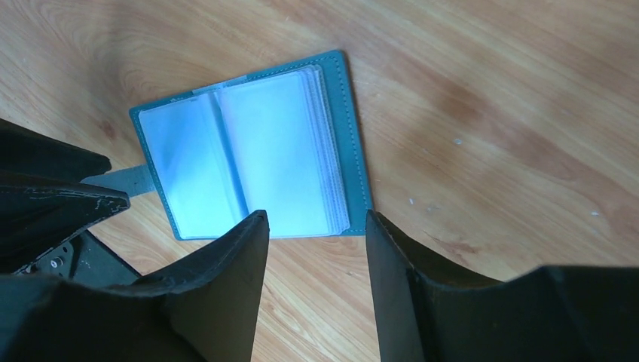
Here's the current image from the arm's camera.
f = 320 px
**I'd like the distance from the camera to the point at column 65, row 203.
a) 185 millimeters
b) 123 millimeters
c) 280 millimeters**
a

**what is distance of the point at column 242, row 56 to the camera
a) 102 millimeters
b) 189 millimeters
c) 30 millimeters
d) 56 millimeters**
b

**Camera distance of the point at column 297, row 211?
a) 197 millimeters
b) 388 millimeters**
a

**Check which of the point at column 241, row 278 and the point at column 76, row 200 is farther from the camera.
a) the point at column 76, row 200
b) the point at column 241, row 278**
a

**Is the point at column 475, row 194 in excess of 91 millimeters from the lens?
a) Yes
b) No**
a

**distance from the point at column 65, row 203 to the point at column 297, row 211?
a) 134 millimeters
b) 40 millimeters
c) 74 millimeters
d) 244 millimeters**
a

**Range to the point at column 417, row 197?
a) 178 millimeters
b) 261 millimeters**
a

